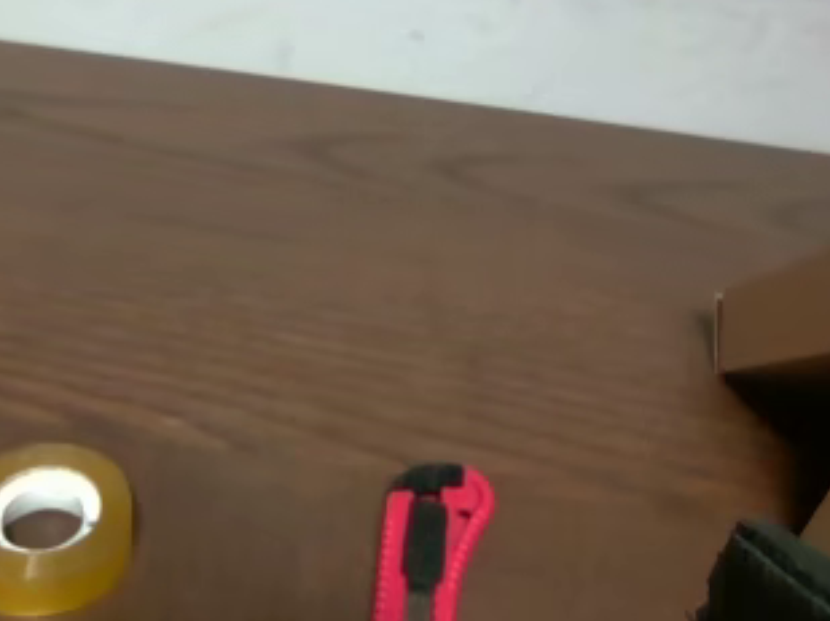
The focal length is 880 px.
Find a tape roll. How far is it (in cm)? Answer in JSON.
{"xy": [47, 474], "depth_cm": 28.9}
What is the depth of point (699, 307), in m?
0.434
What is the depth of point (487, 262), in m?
0.450
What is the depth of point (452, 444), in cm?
34.1
